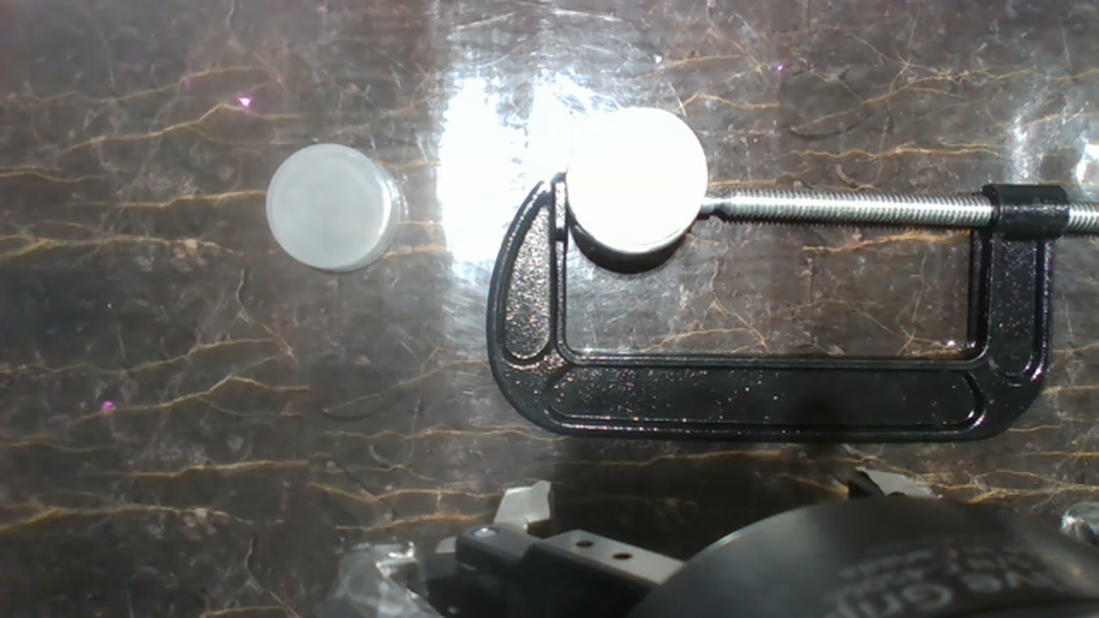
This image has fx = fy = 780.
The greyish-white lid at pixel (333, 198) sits 39.8 centimeters from the camera.
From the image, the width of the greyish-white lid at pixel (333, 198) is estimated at 6.4 centimeters.
